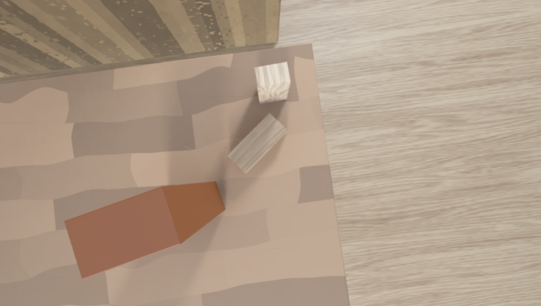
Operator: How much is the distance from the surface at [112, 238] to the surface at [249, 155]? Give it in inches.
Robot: 9.1
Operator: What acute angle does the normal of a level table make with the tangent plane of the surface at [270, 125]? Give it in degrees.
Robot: 90
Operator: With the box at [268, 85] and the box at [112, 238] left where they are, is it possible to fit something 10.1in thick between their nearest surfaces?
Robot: No.
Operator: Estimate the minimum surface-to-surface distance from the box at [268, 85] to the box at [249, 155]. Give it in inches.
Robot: 0.8
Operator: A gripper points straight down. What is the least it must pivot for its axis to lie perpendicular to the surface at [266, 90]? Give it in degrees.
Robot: 90
